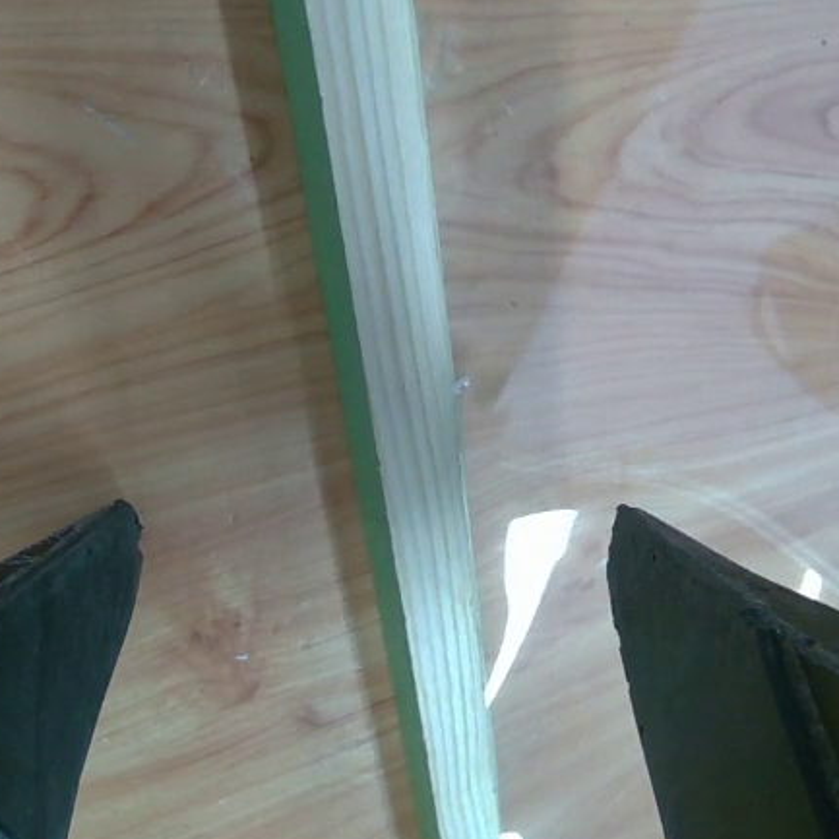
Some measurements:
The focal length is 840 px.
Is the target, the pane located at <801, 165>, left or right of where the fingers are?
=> right
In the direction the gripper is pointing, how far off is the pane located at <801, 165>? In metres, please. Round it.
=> roughly 0.08 metres
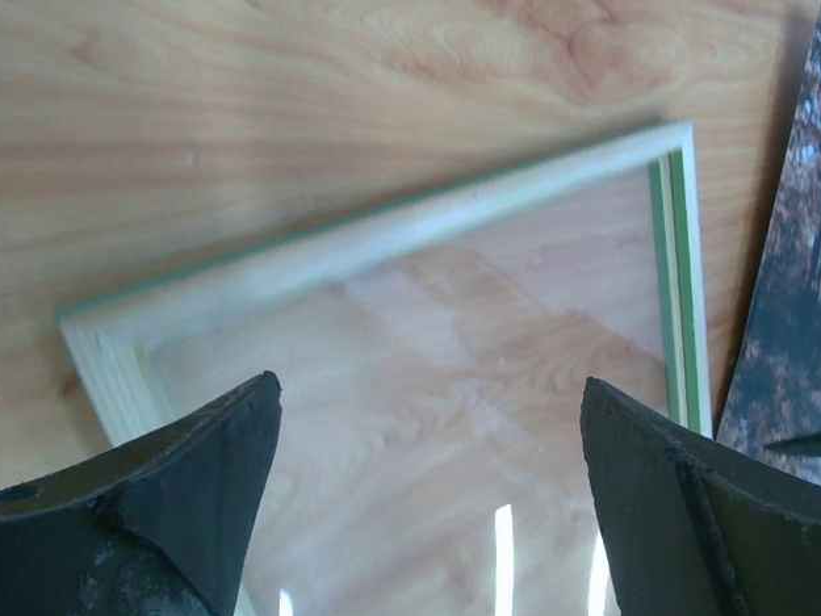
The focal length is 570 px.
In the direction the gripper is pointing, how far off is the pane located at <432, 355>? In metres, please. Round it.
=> roughly 0.07 metres
